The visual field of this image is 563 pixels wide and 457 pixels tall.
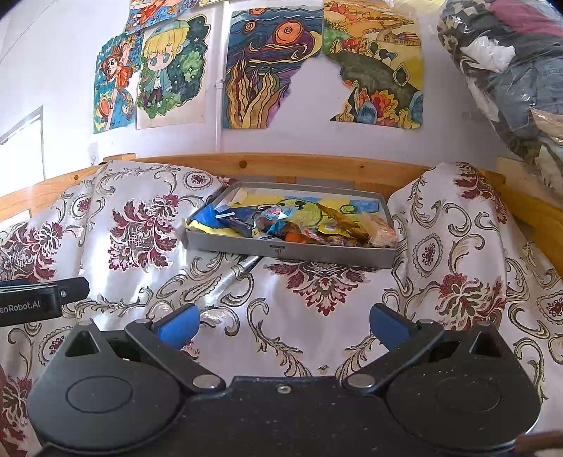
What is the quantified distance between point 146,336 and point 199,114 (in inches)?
28.80

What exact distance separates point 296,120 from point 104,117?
0.700 m

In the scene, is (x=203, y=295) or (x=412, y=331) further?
(x=203, y=295)

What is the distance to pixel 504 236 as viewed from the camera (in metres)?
0.310

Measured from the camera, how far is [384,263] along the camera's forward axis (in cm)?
38.4

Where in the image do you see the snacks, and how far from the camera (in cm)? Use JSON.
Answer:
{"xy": [299, 225], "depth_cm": 43.2}

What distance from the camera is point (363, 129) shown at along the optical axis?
60.2cm

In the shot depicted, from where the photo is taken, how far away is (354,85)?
562 mm

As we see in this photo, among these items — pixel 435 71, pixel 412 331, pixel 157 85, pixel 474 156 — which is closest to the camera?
pixel 412 331

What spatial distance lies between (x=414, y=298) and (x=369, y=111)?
1.562 feet

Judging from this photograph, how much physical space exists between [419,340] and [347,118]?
0.640m

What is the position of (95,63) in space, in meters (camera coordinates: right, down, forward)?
(-0.727, -0.689, 0.635)

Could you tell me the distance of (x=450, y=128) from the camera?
545mm

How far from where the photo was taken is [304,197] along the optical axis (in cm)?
61.6

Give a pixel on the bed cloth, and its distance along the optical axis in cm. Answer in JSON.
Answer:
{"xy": [281, 309], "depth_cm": 35.3}

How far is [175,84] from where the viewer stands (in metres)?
0.633

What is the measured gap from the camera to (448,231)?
1.122 ft

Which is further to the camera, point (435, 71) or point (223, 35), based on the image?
point (223, 35)

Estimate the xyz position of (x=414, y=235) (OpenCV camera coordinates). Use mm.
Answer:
(226, -13, 418)

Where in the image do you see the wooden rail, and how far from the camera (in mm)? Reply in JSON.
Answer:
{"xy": [299, 165], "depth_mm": 604}

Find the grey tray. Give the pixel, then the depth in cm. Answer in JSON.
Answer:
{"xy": [225, 244], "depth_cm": 43.7}
